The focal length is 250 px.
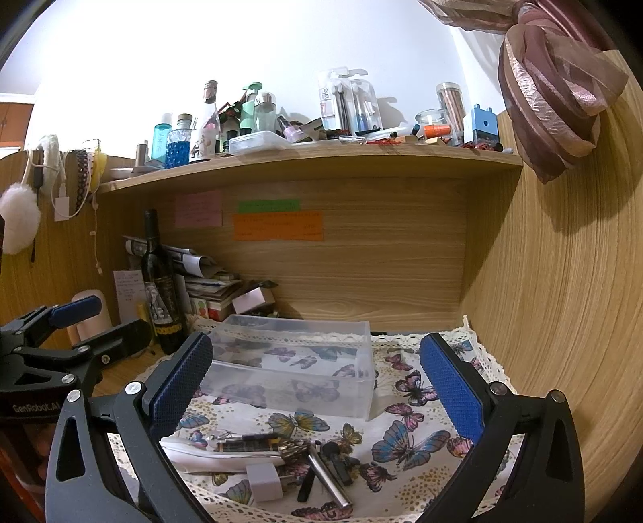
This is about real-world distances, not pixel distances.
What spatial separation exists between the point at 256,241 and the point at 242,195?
0.370 feet

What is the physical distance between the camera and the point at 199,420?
0.874 feet

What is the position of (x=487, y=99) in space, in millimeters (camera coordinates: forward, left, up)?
(334, -358, 351)

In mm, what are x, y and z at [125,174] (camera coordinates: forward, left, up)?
(386, 404, 196)

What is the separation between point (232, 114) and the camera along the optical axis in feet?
1.388

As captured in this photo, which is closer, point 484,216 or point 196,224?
point 484,216

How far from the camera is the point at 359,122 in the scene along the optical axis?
1.394 ft

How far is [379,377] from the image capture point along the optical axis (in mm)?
369

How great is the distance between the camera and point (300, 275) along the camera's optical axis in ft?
1.810

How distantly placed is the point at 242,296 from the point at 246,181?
239 millimetres

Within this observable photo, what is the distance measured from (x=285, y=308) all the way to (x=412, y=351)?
0.300 meters

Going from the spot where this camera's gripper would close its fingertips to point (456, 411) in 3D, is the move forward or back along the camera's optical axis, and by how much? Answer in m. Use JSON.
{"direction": "back", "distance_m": 0.060}

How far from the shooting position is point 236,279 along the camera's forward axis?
570 mm

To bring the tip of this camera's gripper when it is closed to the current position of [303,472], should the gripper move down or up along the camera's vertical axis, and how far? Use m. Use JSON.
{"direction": "down", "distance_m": 0.185}

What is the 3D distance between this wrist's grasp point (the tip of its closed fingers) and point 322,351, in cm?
34.9

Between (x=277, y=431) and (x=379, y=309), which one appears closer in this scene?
(x=277, y=431)

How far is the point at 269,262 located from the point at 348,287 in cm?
18.4

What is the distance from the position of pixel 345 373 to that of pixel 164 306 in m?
0.354

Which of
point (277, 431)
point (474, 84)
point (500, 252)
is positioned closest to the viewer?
point (277, 431)

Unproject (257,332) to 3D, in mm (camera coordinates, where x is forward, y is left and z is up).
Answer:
(477, 116, -130)

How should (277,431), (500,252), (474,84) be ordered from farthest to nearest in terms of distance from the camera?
(474,84) > (500,252) > (277,431)

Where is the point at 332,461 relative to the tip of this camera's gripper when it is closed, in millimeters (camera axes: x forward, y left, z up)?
(79, -17, -173)

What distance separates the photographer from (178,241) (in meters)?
0.583

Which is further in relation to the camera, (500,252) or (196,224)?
(196,224)

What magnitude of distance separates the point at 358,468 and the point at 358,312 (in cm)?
36.8

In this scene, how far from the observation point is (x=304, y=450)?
212 millimetres

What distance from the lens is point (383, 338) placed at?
47.9 centimetres
